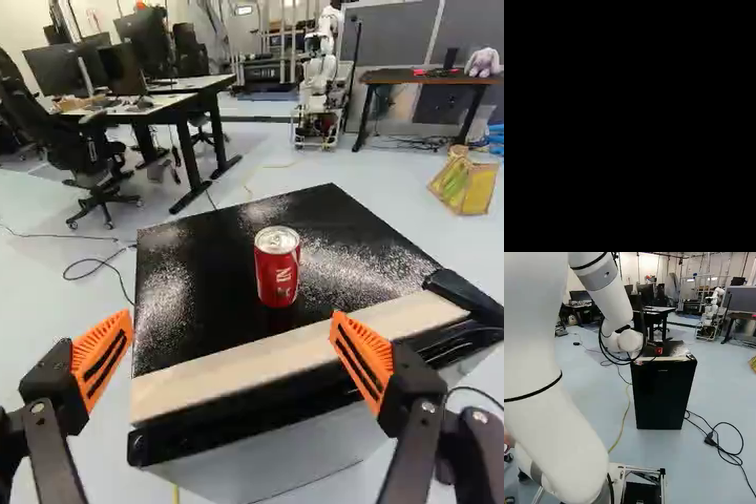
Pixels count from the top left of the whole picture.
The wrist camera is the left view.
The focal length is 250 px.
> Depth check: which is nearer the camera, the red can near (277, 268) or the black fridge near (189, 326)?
I'd say the red can.
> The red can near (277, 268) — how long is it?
Estimated 4.5 in.
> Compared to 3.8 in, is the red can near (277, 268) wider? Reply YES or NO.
NO.
